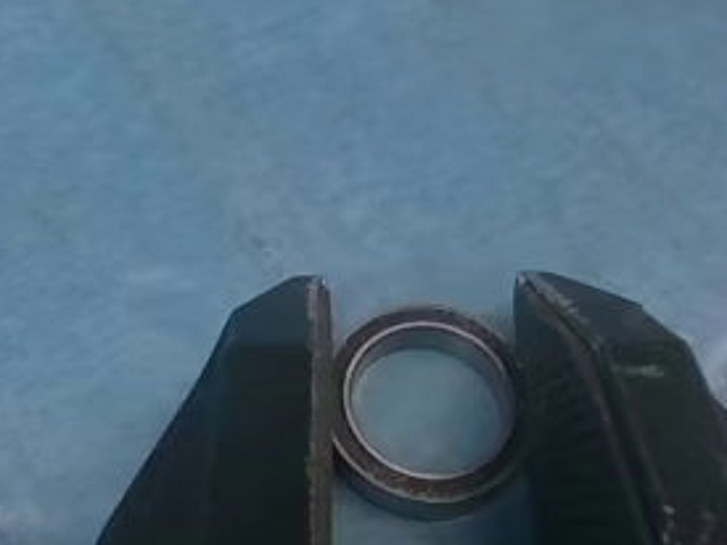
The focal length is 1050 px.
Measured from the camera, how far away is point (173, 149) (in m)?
0.118

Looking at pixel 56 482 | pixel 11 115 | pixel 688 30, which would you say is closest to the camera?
pixel 56 482

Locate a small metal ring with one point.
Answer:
(424, 411)

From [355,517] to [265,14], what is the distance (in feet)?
0.219

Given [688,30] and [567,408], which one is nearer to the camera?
[567,408]

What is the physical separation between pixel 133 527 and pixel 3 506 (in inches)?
1.15

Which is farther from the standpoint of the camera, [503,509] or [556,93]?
[556,93]

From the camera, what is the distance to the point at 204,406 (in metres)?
0.079

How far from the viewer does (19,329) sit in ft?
0.339

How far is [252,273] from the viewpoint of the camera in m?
0.110

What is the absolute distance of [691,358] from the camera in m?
0.082

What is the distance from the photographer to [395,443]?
0.101 metres

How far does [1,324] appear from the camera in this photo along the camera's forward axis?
0.339 ft

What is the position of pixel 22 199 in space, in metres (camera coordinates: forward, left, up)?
(0.111, 0.037, 0.008)

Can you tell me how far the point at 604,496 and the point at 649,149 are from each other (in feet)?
0.212

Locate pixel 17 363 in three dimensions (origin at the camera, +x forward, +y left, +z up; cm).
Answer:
(10.1, 3.4, -0.9)

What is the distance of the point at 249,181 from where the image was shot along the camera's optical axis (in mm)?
117
